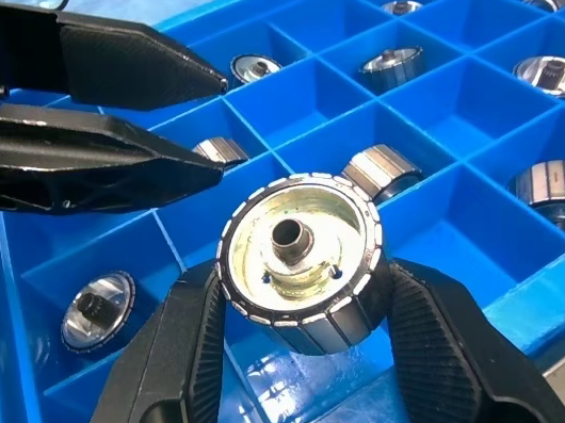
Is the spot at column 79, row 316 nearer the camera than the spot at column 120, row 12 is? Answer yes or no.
Yes
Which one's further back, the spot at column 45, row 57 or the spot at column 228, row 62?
The spot at column 228, row 62
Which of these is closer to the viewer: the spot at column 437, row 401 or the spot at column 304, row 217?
The spot at column 437, row 401
